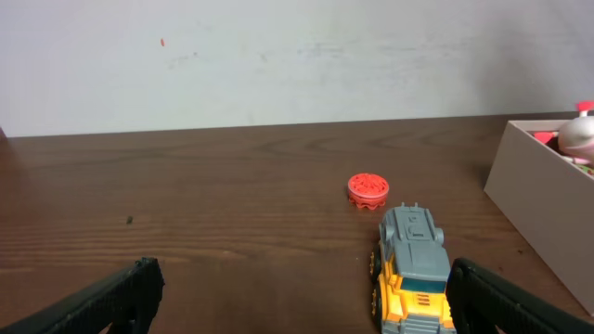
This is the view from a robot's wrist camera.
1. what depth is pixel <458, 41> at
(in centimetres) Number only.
54.7
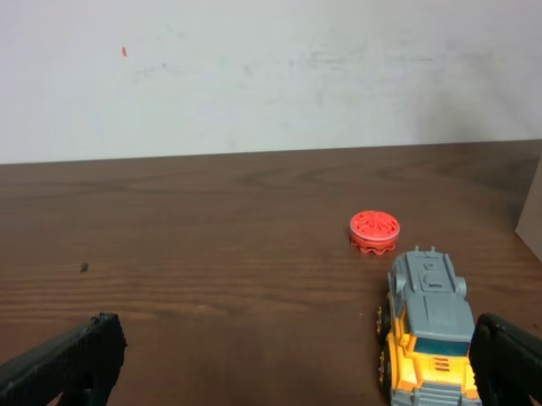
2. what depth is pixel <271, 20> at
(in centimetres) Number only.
51.6
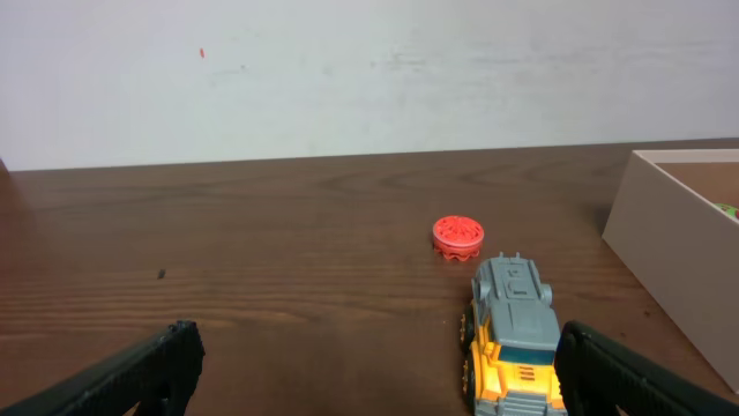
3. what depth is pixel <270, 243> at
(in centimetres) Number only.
41.9
